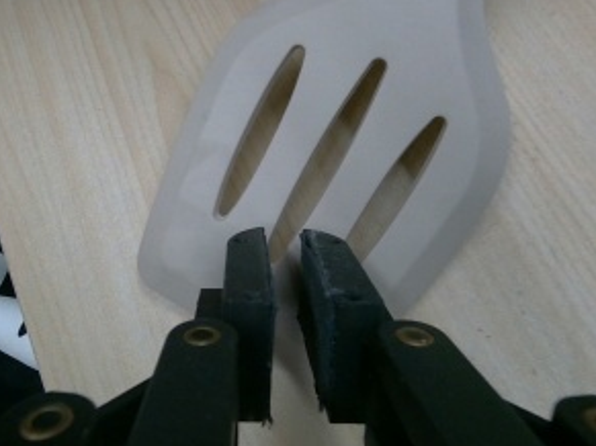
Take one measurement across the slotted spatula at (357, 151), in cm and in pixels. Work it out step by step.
Physical span: about 9.1 cm
Endpoints: (175, 148), (506, 154)
Apparent span = sqrt((506 - 175)^2 + (154 - 148)^2) = 331 px
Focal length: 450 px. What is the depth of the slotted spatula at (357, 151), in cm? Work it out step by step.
Depth = focal length * physical span / apparent span = 450 * 9.1 / 331 = 12.4 cm
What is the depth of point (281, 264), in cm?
10.1
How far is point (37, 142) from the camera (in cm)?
14.1
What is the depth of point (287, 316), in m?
0.10
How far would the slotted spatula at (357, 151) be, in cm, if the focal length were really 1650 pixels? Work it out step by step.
Depth = focal length * physical span / apparent span = 1650 * 9.1 / 331 = 45.4 cm
